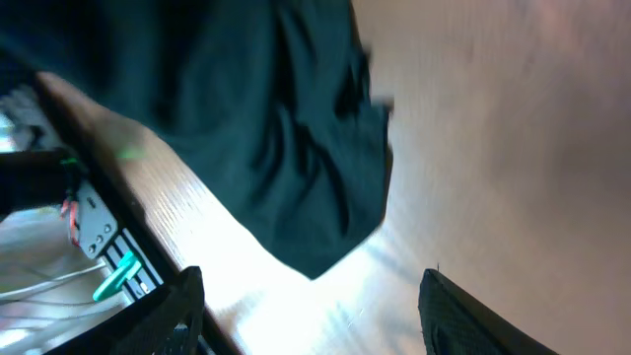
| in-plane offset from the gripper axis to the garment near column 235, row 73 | left by 6.9 centimeters, up by 3.7 centimeters |
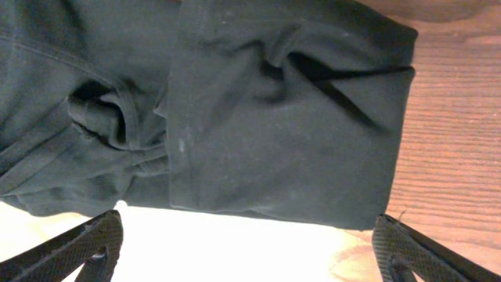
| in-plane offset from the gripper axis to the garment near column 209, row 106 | left by 3.1 centimeters, up by 1.2 centimeters |
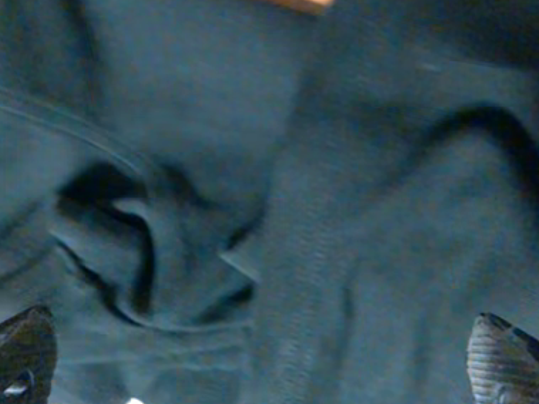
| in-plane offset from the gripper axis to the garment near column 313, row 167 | right by 1.6 centimeters, up by 1.4 centimeters |
